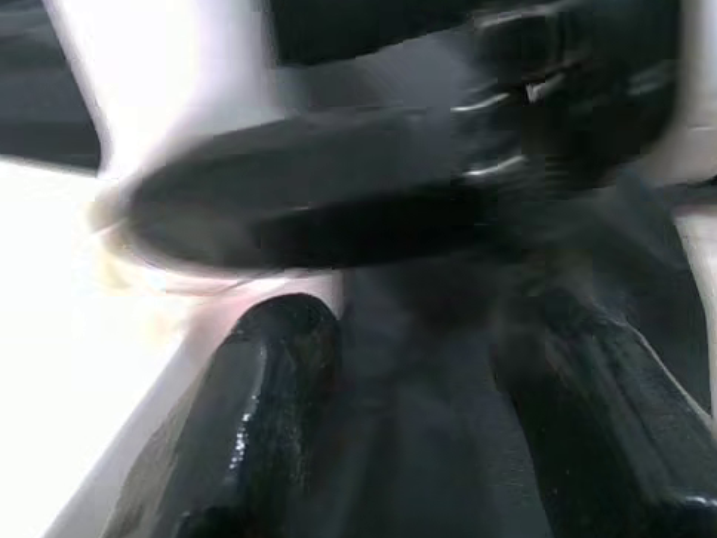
**Question:** Of the spot at pixel (436, 486) and the spot at pixel (231, 394), which is a longer way from the camera?
**Answer:** The spot at pixel (436, 486)

**Question:** If I drew a straight line from the spot at pixel (205, 258) to the spot at pixel (231, 394), how long would it be? Round it.
**Answer:** About 1 inch

**Question:** i need the depth for the spot at pixel (588, 372)
Round it.
**Answer:** About 3 inches

